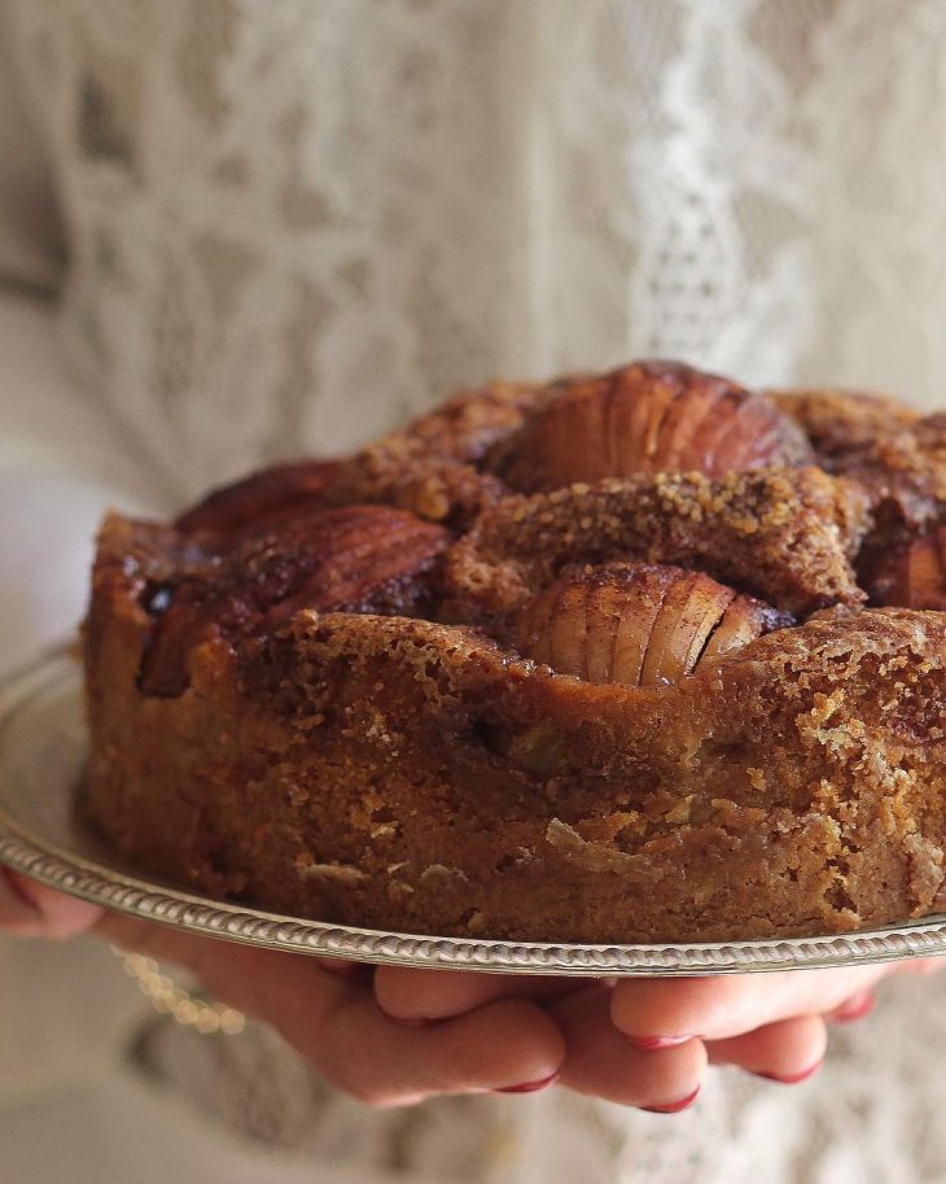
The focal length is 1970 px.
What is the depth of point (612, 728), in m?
0.368
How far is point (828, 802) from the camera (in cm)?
37.4
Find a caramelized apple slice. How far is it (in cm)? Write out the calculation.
Position in the image: (653, 429)
Edge pixels: (519, 437), (793, 422)
Apparent size = sqrt((793 - 519)**2 + (437 - 422)**2) = 274 px
Real size ~ 6.0 cm
Depth = focal length * real size / apparent size = 1970 * 6.0 / 274 = 43.1 cm
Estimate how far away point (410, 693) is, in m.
0.384
